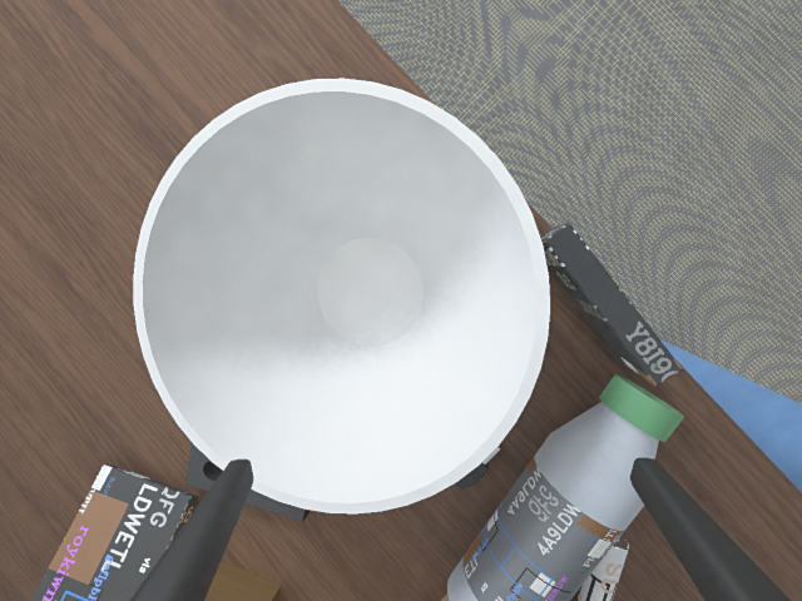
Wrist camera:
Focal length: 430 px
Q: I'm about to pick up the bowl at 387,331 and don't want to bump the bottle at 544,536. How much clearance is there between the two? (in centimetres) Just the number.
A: 4.3
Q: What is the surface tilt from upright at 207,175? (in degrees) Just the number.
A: 22
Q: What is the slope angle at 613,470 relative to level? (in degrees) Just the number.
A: 22
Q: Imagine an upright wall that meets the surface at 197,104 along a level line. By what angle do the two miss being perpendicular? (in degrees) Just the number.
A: 0
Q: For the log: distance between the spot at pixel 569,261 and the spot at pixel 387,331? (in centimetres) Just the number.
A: 9.9
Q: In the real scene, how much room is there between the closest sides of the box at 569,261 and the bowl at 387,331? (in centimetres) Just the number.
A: 1.3
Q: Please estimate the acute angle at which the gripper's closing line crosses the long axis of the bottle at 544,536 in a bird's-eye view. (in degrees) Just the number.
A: 59
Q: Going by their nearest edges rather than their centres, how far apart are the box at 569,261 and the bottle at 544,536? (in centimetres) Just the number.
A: 0.5
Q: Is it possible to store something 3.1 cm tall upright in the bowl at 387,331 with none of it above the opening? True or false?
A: True.
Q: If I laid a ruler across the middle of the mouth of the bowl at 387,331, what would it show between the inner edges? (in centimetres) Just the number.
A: 15.3
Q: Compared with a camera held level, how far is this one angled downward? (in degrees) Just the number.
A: 78
